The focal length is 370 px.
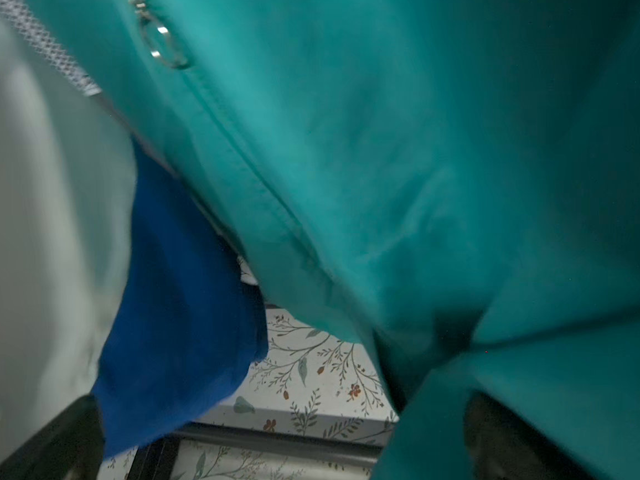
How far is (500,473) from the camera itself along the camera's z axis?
91 millimetres

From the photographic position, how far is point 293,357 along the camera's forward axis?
0.494 metres

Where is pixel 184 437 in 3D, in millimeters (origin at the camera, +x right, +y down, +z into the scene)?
(-162, 214, 448)

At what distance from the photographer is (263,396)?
47.7 cm

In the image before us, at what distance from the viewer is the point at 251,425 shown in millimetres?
460

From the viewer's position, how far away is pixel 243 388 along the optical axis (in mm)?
490

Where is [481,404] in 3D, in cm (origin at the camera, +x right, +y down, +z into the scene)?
(3.8, 3.6, 9.5)

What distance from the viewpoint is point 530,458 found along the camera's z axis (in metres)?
0.079

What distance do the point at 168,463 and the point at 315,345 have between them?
21.8cm

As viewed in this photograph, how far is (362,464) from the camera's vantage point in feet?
1.246

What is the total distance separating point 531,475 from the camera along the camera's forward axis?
79 mm

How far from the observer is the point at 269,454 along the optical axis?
1.430ft

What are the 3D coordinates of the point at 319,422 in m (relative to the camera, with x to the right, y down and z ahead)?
(-0.004, 0.189, 0.439)
